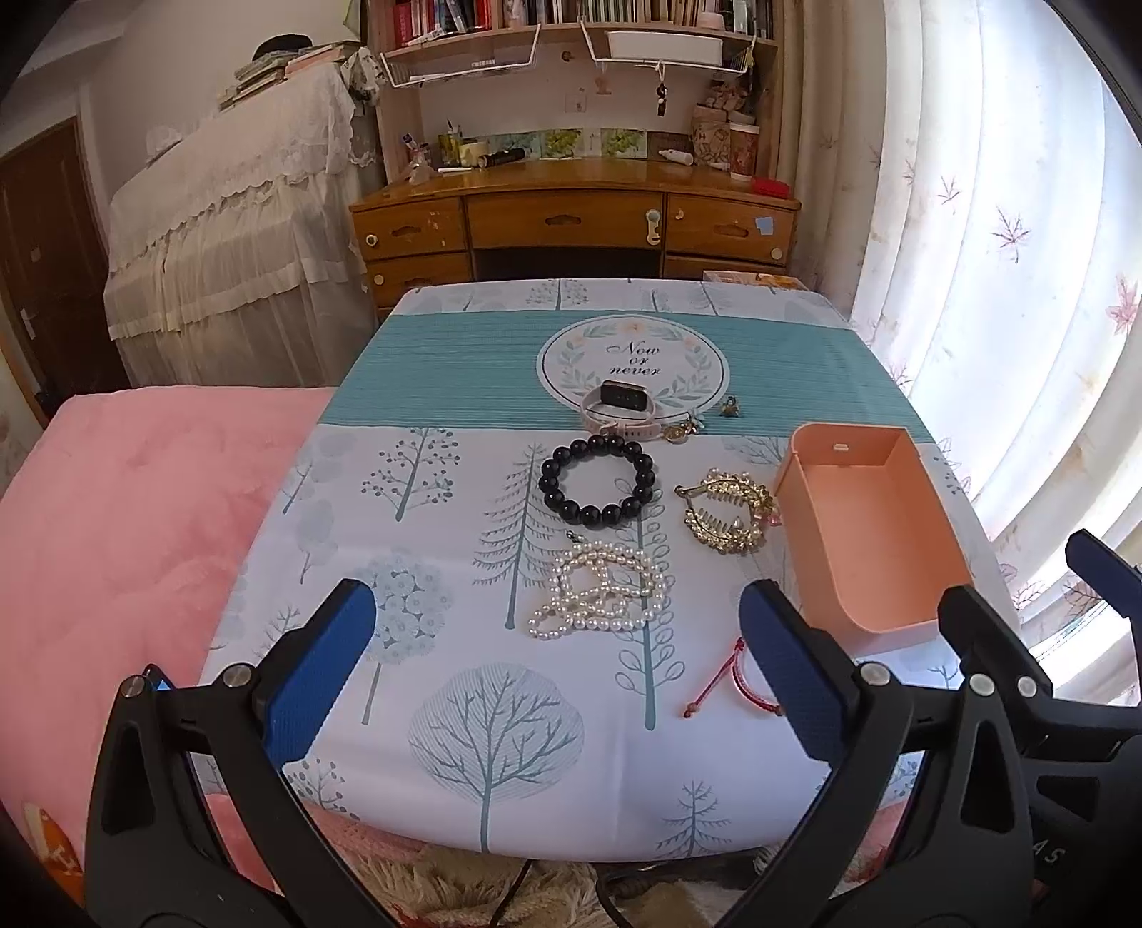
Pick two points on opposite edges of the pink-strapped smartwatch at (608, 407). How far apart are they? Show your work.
Physical span ≈ 6.9 cm
Edge pixels: (581, 403), (655, 416)
Apparent span = √((655 - 581)² + (416 - 403)²) = 75 px
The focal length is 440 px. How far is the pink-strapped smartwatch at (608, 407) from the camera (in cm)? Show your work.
Distance = focal length × physical span / apparent span = 440 × 6.9 / 75 = 40.5 cm
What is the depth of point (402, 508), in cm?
33.0
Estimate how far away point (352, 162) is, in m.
1.005
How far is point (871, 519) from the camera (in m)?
0.289
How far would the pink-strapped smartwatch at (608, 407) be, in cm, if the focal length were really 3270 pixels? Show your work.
Distance = focal length × physical span / apparent span = 3270 × 6.9 / 75 = 300.8 cm
